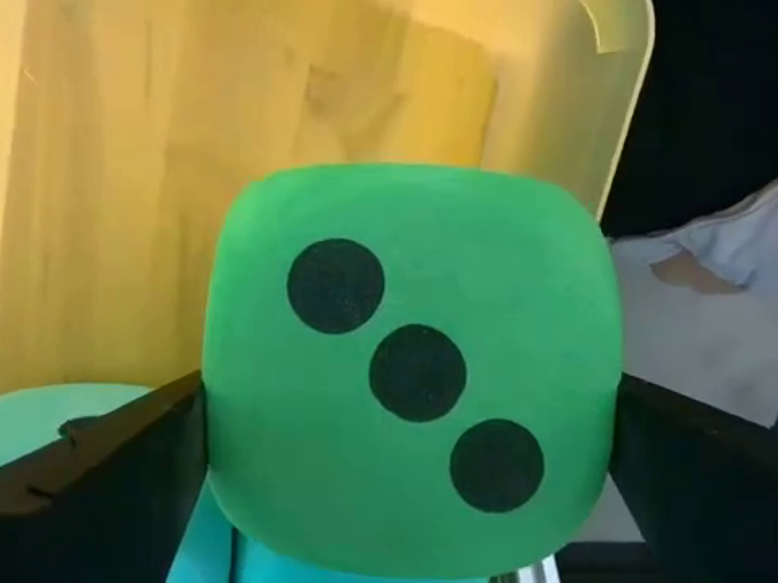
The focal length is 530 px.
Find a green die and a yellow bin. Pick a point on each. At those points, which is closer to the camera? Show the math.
Green die: at (414, 339), depth ≈ 9.4 cm
Yellow bin: at (60, 127), depth ≈ 17.1 cm
Comparison: 9.4 < 17.1
Answer: green die
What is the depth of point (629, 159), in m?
0.510
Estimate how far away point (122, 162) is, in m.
0.179
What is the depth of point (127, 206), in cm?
18.2
